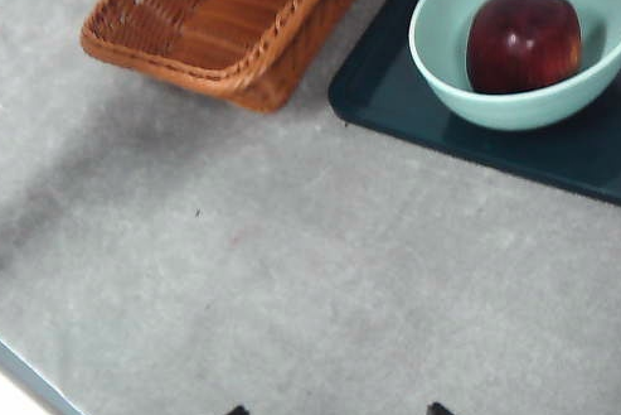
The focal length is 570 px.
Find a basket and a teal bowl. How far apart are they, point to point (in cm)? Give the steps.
Basket: at (237, 43), depth ≈ 45.2 cm
Teal bowl: at (611, 11), depth ≈ 30.9 cm
Gap in the image plane ≈ 23.2 cm
Depth gap = 45.2 − 30.9 = 14.3 cm
Total distance = √(gap in the image plane² + depth gap²) = √(23.2² + 14.3²) = 27.3 cm
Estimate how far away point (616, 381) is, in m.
0.268
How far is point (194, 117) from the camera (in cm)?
44.8
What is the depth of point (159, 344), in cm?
37.0
